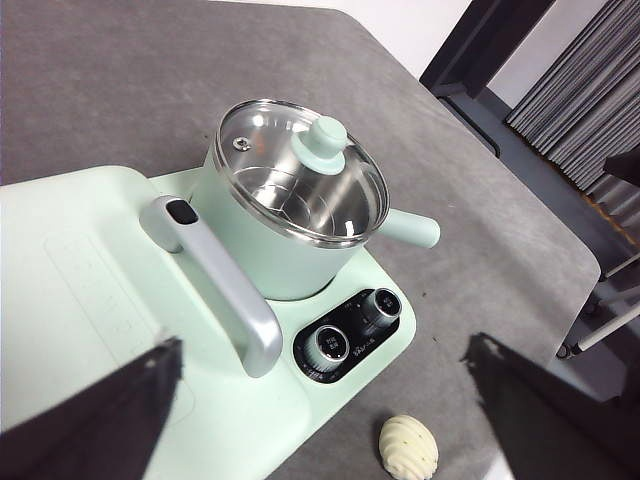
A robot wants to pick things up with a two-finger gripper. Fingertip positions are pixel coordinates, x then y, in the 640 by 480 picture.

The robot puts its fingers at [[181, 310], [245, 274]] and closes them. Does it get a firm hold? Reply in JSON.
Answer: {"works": true}

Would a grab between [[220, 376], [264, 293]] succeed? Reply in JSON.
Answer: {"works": true}

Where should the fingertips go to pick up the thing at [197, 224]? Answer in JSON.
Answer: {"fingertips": [[168, 312], [268, 288]]}

